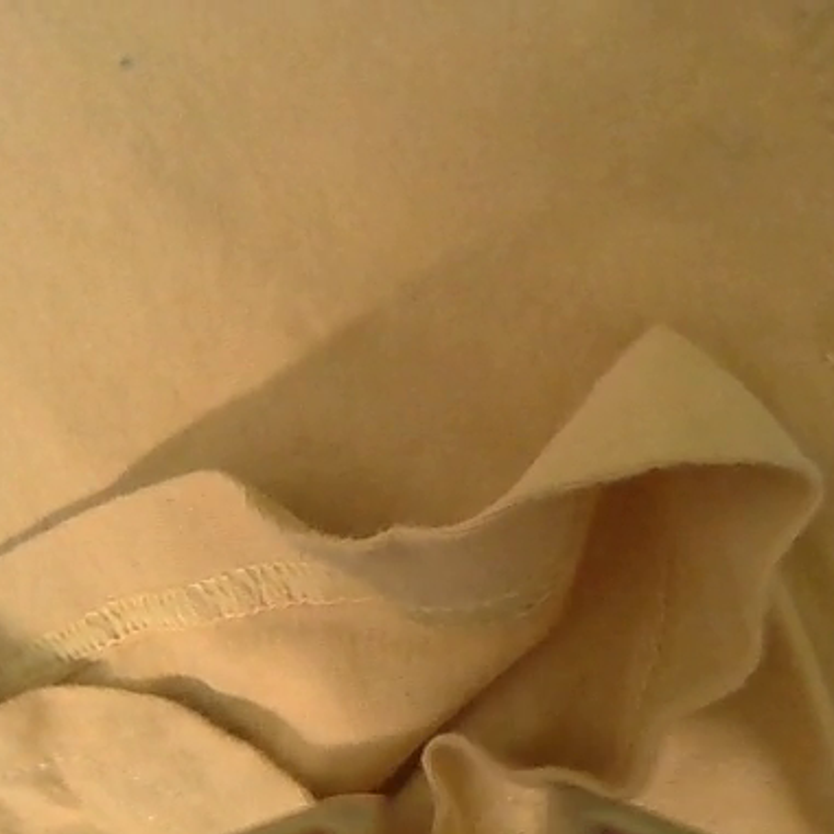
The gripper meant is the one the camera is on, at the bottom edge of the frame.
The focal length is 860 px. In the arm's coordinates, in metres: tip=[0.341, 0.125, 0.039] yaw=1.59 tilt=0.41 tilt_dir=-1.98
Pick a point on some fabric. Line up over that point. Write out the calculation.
Fabric: pixel (487, 327)
Spot straight below the gripper: (495, 782)
Gap right in the picture ~ -0.007 m
Gap up in the picture ~ 0.051 m
Picture right, in the arm's axes = (cos(yaw), sin(yaw)) = (cos(1.59), sin(1.59)) = (-0.019, 1.000)
Picture up, in the arm's axes = (-sin(yaw), cos(yaw)) = (-1.000, -0.019)
Move = gap right * picture right + gap up * picture up = -0.007 * (-0.019, 1.000) + 0.051 * (-1.000, -0.019) = (-0.051, -0.008) m
New position = tip + move = (0.341, 0.125) + (-0.051, -0.008) = (0.290, 0.117) m
Distance to move = sqrt((-0.051)**2 + (-0.008)**2) = 0.052 m
Lined up before moving (within 0.02 m)? 0.052 >= 0.02, so no
